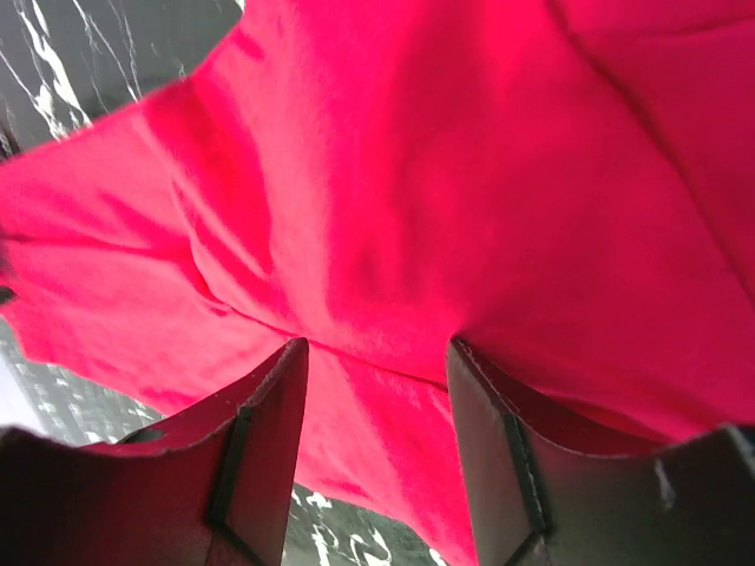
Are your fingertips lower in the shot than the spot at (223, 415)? no
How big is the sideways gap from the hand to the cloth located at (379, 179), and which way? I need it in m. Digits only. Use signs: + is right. +0.001
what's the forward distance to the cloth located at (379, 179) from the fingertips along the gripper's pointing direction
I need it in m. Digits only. 0.029
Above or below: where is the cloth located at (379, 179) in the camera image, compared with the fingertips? above
